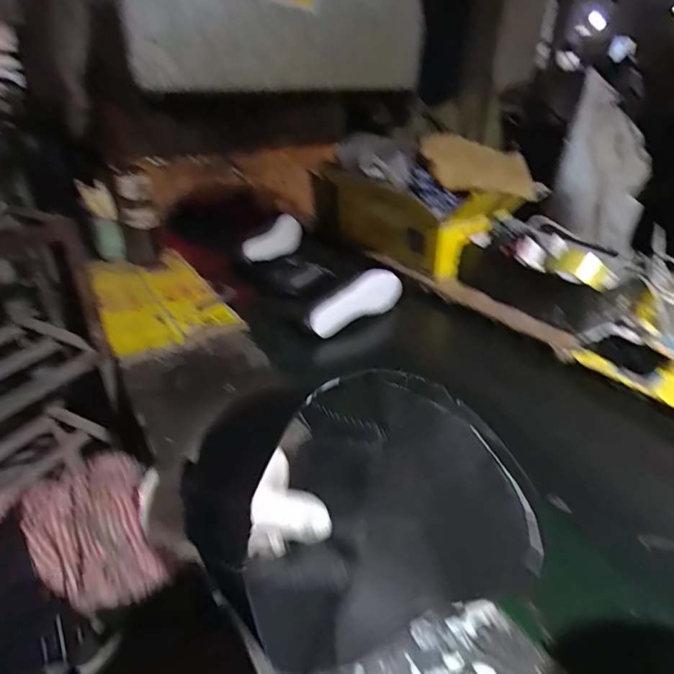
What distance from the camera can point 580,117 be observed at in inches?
58.38

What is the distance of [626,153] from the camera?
1.556m

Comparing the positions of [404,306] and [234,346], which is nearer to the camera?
[234,346]

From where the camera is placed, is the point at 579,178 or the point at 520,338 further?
the point at 579,178

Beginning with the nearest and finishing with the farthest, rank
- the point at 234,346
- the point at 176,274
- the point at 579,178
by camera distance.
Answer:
the point at 234,346
the point at 176,274
the point at 579,178

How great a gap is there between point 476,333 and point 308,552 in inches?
28.90

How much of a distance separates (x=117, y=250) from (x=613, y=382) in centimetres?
116.3

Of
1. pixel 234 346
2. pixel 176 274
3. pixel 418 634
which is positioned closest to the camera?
pixel 418 634

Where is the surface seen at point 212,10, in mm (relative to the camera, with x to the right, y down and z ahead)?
(-178, -469, 635)

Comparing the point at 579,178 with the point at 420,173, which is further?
the point at 579,178

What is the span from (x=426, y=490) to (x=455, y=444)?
4.2 centimetres

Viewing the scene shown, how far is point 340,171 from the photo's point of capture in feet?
4.145

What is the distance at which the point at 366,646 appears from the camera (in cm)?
31.0

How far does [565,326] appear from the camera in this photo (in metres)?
0.844

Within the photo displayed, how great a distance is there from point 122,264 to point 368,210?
0.633 metres

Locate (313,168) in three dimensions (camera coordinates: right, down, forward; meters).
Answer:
(-0.066, -0.474, 1.241)

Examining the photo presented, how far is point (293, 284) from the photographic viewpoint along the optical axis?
99.5cm

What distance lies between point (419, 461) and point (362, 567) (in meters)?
0.087

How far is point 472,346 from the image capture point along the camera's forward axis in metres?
0.948

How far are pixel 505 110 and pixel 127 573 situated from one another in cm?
220.6

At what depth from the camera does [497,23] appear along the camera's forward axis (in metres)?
1.871

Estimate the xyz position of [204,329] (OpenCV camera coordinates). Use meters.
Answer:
(-0.251, -0.014, 0.839)

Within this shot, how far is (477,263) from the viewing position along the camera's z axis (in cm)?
102.8
